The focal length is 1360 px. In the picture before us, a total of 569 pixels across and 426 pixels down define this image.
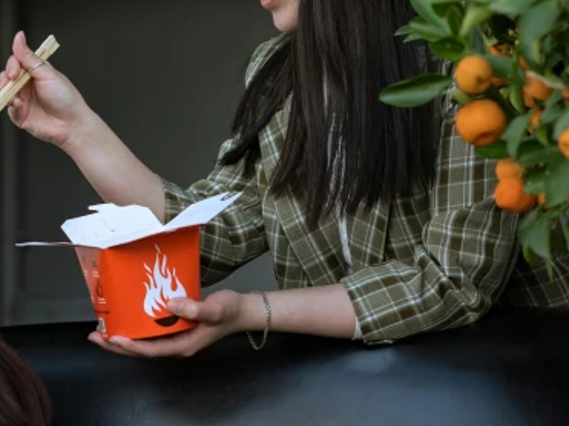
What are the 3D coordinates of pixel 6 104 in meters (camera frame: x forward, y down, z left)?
(1.84, -0.15, 0.38)

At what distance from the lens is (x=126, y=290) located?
141cm

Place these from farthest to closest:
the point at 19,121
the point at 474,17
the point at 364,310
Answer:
the point at 19,121 → the point at 364,310 → the point at 474,17

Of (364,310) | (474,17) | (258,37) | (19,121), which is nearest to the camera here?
(474,17)

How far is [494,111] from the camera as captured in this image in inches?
39.6

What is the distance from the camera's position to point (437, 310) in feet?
5.05

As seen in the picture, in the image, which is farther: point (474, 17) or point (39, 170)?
point (39, 170)

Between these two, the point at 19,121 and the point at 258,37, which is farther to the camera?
the point at 258,37

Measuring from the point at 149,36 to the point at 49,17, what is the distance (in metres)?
0.50

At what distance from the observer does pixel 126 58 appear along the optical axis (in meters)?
6.00

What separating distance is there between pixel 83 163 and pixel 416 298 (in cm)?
58

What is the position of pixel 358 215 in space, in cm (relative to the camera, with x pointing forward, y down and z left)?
(171, 0, -9)

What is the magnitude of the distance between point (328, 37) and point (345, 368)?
446 mm

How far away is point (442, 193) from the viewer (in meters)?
1.65

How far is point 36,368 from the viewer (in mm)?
1655

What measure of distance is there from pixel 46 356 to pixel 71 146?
0.36m

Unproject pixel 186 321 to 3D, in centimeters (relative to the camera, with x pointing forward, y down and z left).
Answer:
(145, 12, 11)

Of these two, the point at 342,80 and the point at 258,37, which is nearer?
the point at 342,80

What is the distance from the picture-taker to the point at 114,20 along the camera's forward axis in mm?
6011

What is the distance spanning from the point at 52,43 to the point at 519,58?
3.29 feet

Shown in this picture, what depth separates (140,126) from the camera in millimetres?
5949

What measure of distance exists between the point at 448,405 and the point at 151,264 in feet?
1.16

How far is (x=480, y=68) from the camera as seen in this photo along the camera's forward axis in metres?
0.97
